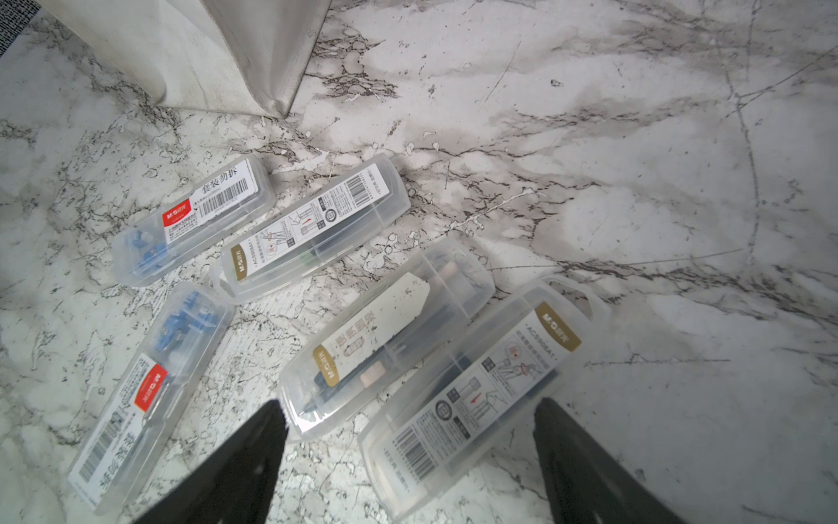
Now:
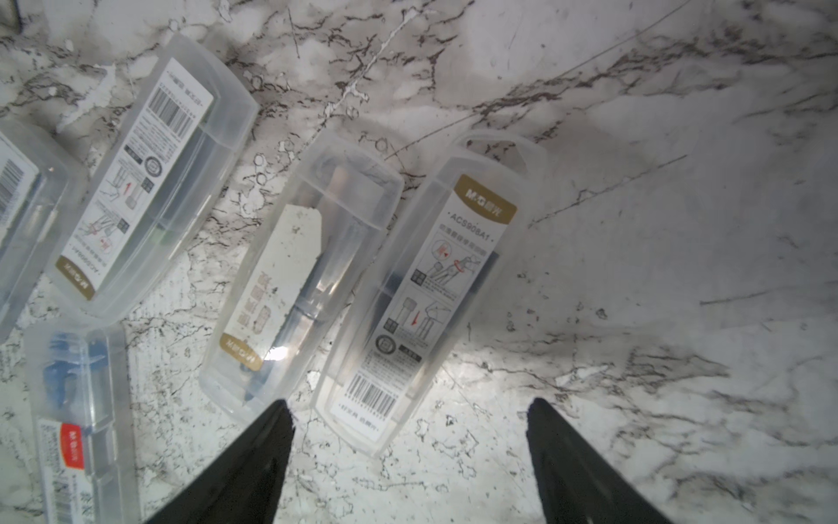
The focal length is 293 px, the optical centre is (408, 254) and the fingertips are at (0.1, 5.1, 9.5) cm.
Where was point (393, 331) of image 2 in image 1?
[454, 401]
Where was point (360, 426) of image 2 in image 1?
[394, 479]
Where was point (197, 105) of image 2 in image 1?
[377, 192]
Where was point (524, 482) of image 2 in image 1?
out of view
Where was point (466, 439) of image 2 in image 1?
out of view
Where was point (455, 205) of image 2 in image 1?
[532, 320]
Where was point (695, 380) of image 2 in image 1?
out of view
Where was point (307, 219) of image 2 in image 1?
[418, 287]
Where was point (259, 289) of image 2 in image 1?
[363, 322]
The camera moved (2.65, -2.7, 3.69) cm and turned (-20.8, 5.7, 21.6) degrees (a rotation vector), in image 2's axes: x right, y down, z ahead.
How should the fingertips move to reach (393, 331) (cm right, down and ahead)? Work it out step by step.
In image 1: (454, 401)
Lens distortion: small
With the camera's turn undone = (454, 401) rotated by (20.8, -5.7, -21.6) degrees = (449, 266)
Parallax in y = 266 − 331 = -65 px
Pixels from centre = 266 − 254 = 12 px
Depth = (focal length × move down − pixels from centre × move ahead) / parallax = (293 × (-2.7) − 12 × 3.69) / (-65) = (-791.1 − 44.28) / (-65) = -835.38 / (-65) = 12.9 cm
Right of the camera ≈ -0.6 cm
Down from the camera ≈ 3.1 cm
Offset = (right, down, depth) − fingertips = (-0.6, 3.1, 12.9) − (0.1, 5.1, 9.5) = (-0.7, -2.0, 3.4) cm
Would closing now pinch that exact spot? no
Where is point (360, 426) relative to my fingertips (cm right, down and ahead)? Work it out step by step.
In image 1: (394, 479)
Lens distortion: small
With the camera's turn undone = (394, 479) rotated by (20.8, -5.7, -21.6) degrees = (422, 340)
Parallax in y = 340 − 426 = -86 px
Pixels from centre = 340 − 254 = 86 px
Depth = (focal length × move down − pixels from centre × move ahead) / parallax = (293 × (-2.7) − 86 × 3.69) / (-86) = (-791.1 − 317.34) / (-86) = -1108.44 / (-86) = 12.9 cm
Right of the camera ≈ -2.1 cm
Down from the camera ≈ 7.0 cm
Offset = (right, down, depth) − fingertips = (-2.1, 7.0, 12.9) − (0.1, 5.1, 9.5) = (-2.2, 1.9, 3.4) cm
Would closing now pinch that exact spot? no
